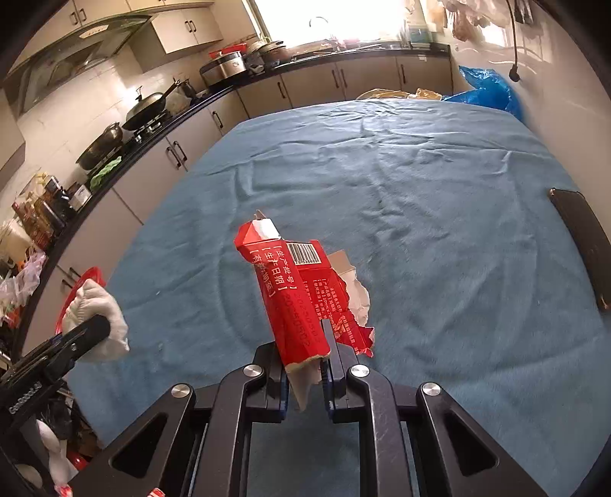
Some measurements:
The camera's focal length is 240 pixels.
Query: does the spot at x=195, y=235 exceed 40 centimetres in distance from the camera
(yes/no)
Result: no
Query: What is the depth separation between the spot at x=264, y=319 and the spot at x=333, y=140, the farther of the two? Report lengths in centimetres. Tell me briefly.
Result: 14.7 centimetres.
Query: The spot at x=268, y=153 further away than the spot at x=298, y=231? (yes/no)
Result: yes
